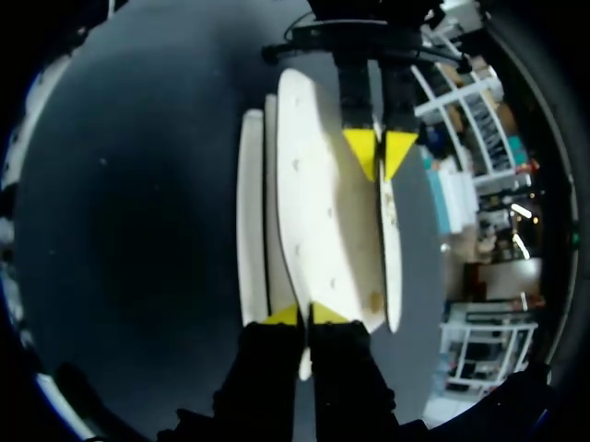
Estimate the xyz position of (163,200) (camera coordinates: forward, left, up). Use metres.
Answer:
(0.109, 0.096, 0.020)

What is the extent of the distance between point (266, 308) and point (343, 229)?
7.6 cm

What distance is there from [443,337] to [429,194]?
3.631 metres

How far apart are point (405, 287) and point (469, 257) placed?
4731mm

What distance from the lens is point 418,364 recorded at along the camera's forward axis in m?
0.298

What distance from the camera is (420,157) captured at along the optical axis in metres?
0.399

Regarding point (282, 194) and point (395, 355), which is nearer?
point (282, 194)

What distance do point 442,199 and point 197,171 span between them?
5.640ft

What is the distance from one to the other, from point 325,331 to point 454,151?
309.7cm

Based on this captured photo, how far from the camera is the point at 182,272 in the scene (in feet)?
0.363

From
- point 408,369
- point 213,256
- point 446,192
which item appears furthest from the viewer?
point 446,192

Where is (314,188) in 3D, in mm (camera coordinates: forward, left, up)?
(121, -7, 26)

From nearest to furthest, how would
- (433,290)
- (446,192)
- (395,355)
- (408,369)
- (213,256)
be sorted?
(213,256) → (395,355) → (408,369) → (433,290) → (446,192)

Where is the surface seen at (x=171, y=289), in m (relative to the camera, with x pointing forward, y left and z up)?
(0.105, 0.088, -0.040)

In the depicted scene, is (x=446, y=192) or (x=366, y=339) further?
(x=446, y=192)

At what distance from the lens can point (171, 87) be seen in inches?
4.32

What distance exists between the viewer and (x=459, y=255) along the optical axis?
332.0 centimetres

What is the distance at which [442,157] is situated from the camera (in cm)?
221.5

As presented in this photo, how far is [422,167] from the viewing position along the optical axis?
1.286ft

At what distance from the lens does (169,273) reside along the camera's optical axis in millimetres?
105

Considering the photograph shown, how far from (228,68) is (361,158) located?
17.2 cm

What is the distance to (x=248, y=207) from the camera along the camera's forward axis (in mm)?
132
